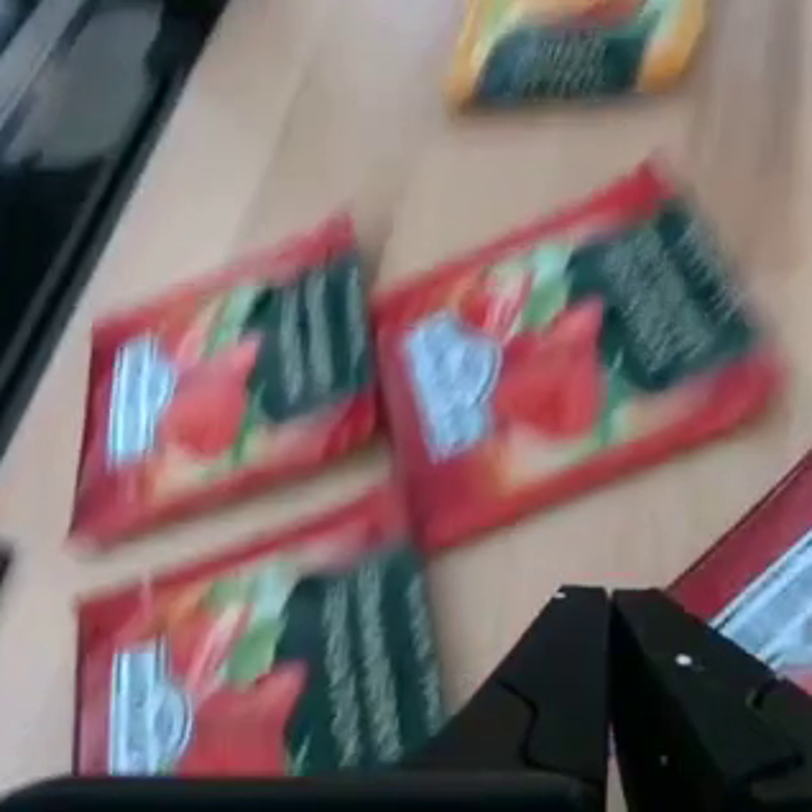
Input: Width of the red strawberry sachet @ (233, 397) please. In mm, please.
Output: My estimate is 70 millimeters.
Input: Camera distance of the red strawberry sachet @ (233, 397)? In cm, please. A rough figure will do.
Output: That's 18 centimeters.
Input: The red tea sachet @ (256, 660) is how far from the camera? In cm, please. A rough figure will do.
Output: About 15 centimeters.
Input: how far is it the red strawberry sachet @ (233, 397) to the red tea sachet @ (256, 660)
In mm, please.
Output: Approximately 61 millimeters.
